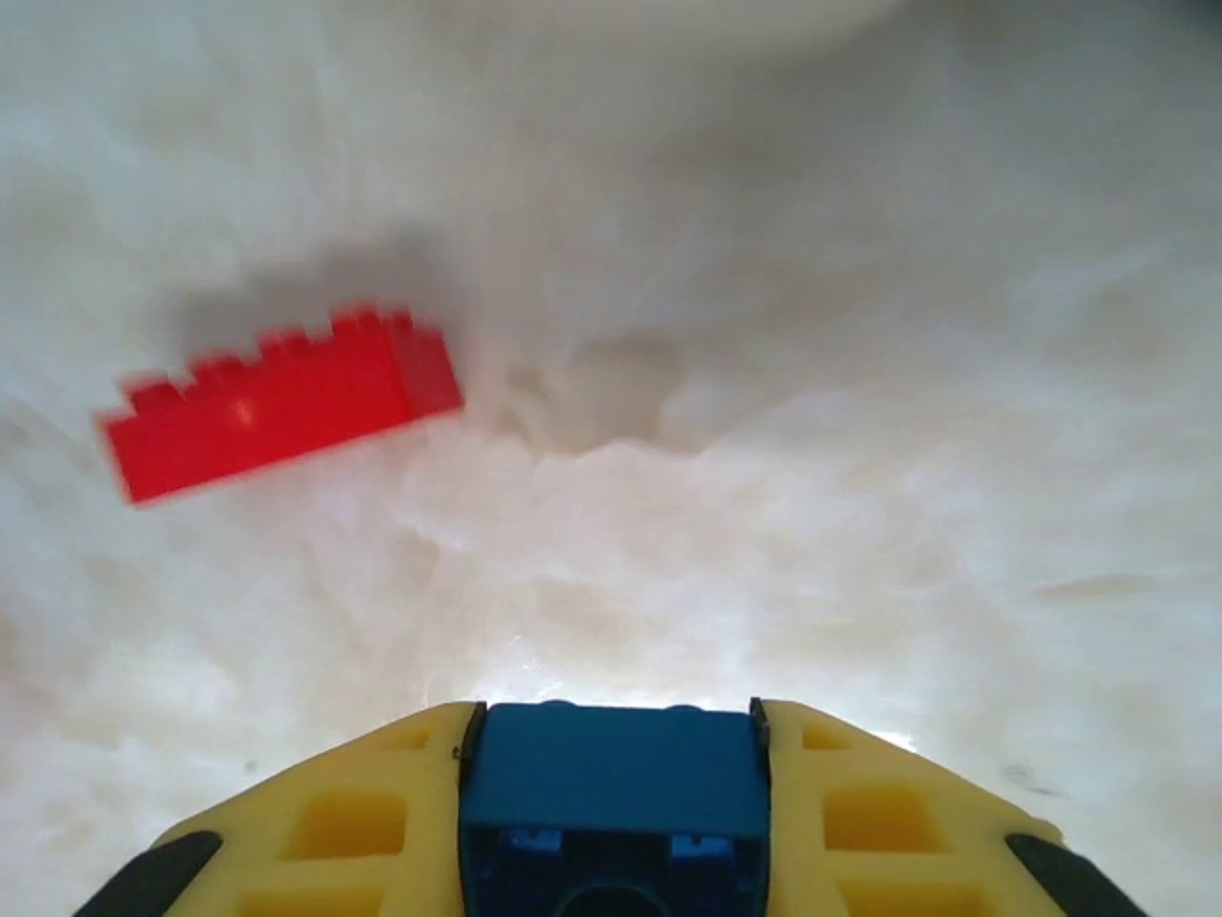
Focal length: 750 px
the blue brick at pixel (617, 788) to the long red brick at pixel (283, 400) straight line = 4 inches
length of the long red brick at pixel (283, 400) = 3 inches
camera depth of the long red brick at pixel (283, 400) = 6 inches
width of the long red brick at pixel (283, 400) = 1 inch
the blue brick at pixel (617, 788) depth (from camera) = 3 inches
